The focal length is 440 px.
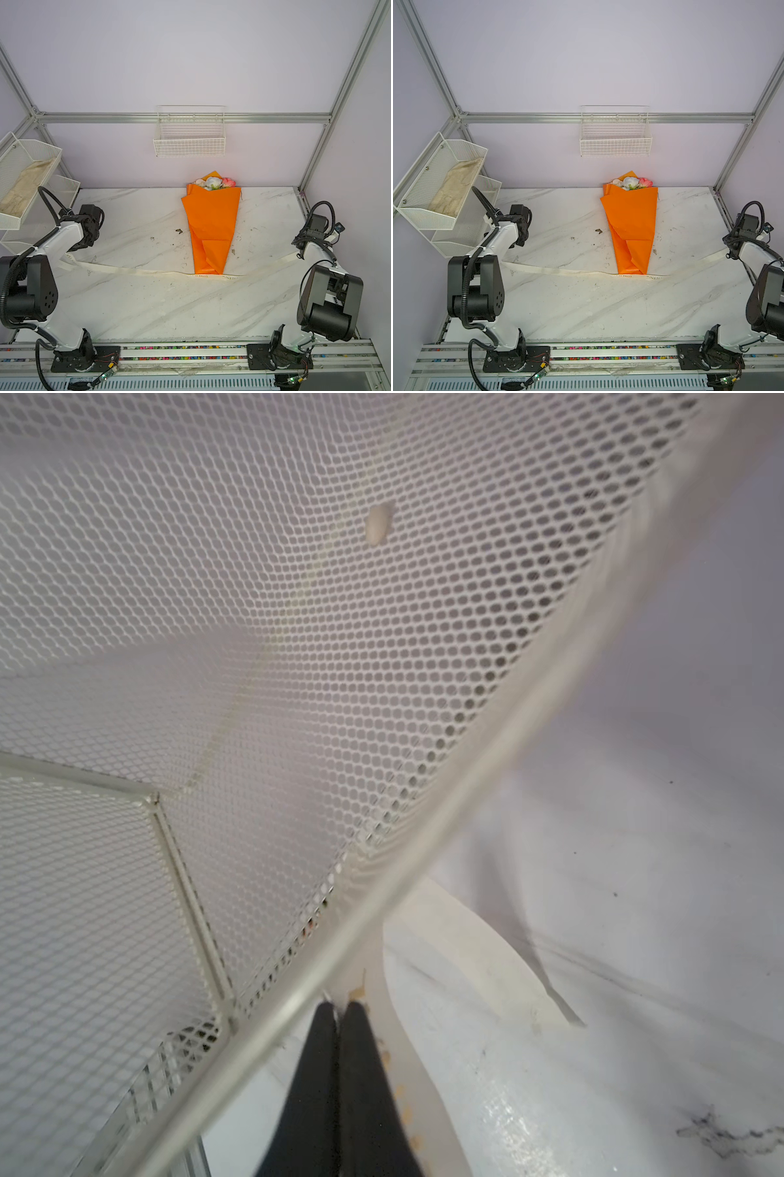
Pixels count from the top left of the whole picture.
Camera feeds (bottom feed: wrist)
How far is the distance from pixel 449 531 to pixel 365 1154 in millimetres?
108

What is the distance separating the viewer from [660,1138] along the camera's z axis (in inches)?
6.69

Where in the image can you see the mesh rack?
[203, 664]

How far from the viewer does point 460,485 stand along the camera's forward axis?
100mm

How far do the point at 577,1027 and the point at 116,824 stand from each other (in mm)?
193

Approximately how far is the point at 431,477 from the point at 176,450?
2.43 inches

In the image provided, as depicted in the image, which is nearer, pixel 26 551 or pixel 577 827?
pixel 26 551

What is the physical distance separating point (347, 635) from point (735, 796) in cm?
15.4

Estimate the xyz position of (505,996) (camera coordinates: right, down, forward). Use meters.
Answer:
(0.050, 0.090, 0.208)

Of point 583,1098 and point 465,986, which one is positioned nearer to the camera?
point 583,1098

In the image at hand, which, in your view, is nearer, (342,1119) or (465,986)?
(342,1119)

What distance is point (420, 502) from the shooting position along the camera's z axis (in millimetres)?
107

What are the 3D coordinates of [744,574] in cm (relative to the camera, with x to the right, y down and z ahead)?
(13.5, -7.6, 18.7)

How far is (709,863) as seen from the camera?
0.176 meters

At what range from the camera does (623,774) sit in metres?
0.198

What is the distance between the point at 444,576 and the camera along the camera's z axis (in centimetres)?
9.8

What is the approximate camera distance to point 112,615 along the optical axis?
114mm

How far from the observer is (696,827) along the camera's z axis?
0.592ft
